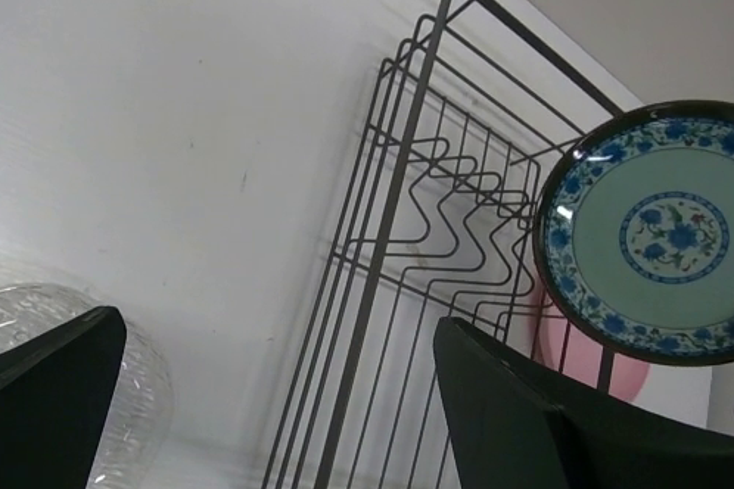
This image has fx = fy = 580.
The separation between the fingertips and the teal plate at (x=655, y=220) measures 29 cm.
